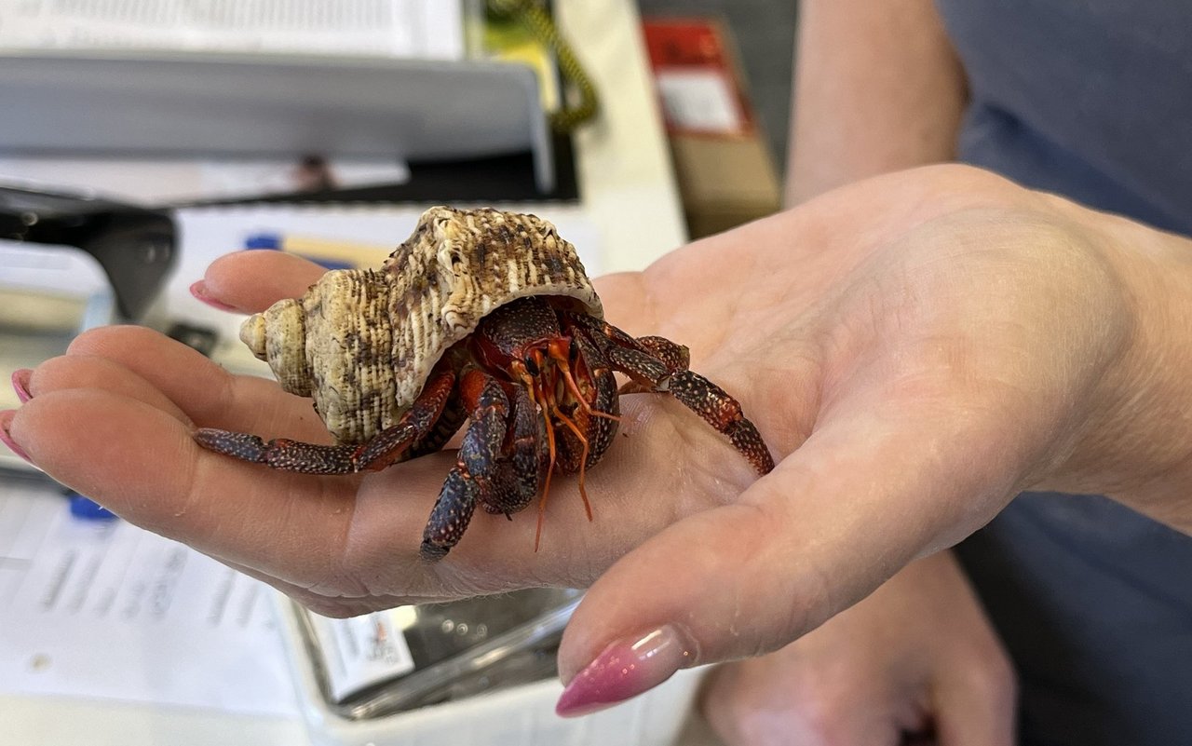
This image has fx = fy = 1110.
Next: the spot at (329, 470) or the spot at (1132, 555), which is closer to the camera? The spot at (329, 470)
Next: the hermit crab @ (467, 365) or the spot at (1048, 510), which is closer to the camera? The hermit crab @ (467, 365)
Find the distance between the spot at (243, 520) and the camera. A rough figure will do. 18 cm
